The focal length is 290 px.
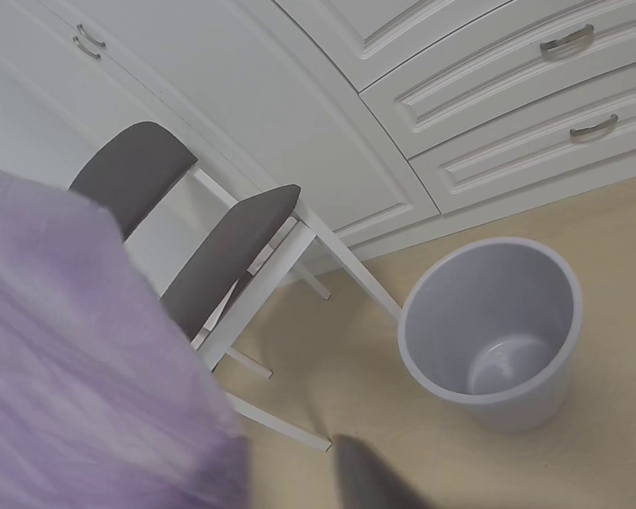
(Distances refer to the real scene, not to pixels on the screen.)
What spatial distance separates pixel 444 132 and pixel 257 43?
42.5 centimetres

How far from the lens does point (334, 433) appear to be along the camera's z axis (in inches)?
23.58

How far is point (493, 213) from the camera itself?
69.5cm

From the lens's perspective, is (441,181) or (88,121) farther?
(88,121)

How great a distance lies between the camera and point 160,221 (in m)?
1.12

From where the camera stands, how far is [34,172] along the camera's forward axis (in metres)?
0.74

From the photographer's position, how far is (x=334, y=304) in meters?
0.94

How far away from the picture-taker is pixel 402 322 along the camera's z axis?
399 millimetres

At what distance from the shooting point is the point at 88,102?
722mm

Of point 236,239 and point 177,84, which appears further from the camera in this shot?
point 177,84

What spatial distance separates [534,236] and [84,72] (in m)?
1.27

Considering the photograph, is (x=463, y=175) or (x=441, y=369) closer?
(x=441, y=369)

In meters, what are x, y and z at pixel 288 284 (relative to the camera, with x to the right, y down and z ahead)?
(-0.125, 0.125, 1.243)

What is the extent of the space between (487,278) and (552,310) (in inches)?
4.17

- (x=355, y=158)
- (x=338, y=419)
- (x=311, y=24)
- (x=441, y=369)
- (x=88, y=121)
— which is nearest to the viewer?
(x=441, y=369)

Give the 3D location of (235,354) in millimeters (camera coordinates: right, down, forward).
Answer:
(-248, 301, 834)

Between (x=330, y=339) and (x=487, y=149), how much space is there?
24.67 inches

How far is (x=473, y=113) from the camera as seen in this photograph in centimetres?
52.8

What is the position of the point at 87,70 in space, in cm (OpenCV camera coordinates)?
(-64.5, -56.2, 62.9)

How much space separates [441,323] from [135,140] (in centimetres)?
79.2

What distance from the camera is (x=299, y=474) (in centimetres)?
56.8

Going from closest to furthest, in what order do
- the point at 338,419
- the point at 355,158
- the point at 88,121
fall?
the point at 338,419 → the point at 355,158 → the point at 88,121

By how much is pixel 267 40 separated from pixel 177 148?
1.131 feet
